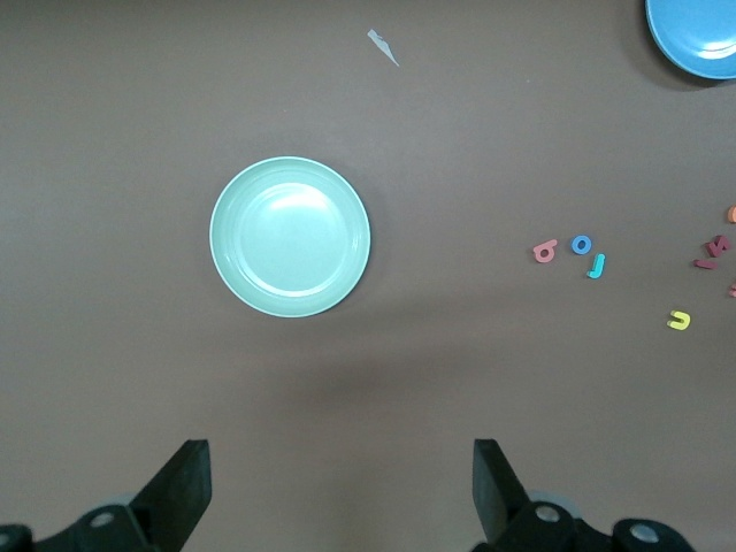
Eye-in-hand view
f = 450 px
Quick sanity check: the blue plate at pixel <698, 35> more than 400 mm out from the camera?
A. Yes B. No
A. Yes
Along the viewing direction, how far away is the point at <648, 506>?
A. 202 mm B. 1123 mm C. 634 mm D. 358 mm
C. 634 mm
Tell me how far into the scene the point at <366, 414> sits, measured from the camera.
A. 925 mm B. 608 mm C. 1408 mm
B. 608 mm
Compare the depth of the dark red letters at pixel <715, 248> and the point at <483, 457>; which is closer to the camera?
A. the point at <483, 457> B. the dark red letters at pixel <715, 248>
A. the point at <483, 457>
Find the distance between the point at <168, 139> and the camera.
A. 1072 mm B. 555 mm
B. 555 mm
In this picture, how far from the camera is the point at <198, 224>?
A. 570 mm B. 841 mm
A. 570 mm
